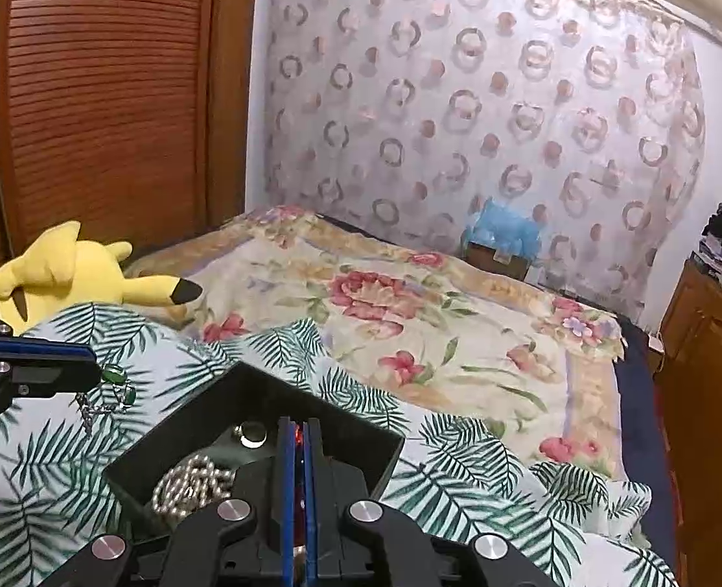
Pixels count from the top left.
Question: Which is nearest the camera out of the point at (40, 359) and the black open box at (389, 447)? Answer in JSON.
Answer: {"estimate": "point at (40, 359)"}

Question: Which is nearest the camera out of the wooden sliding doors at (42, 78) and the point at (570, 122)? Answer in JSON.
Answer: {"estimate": "wooden sliding doors at (42, 78)"}

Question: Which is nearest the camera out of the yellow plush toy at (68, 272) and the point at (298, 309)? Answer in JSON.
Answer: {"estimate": "yellow plush toy at (68, 272)"}

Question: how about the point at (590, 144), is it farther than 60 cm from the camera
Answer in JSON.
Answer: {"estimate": true}

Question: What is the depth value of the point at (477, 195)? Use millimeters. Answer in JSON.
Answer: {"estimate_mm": 1898}

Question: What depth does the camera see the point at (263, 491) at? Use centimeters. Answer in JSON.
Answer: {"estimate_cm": 8.4}

